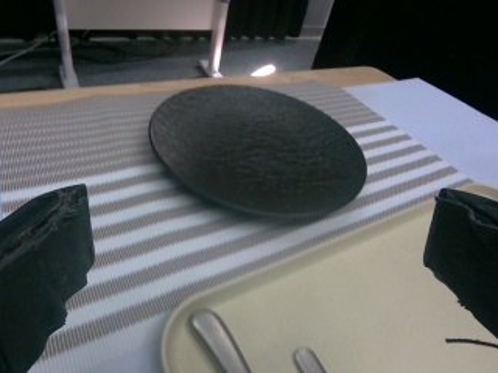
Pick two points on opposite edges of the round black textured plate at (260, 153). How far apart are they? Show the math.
Real span: about 20.2 cm
Edge pixels: (152, 116), (362, 185)
Apparent span = sqrt((362 - 152)^2 + (185 - 116)^2) = 221 px
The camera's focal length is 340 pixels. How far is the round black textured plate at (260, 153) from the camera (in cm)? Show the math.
Distance from the camera = focal length * real span / apparent span = 340 * 20.2 / 221 = 31.1 cm
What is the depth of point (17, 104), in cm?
36.6
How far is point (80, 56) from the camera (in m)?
1.838
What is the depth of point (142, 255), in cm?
23.1
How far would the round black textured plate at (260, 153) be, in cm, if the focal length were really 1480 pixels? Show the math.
Distance from the camera = focal length * real span / apparent span = 1480 * 20.2 / 221 = 135.3 cm
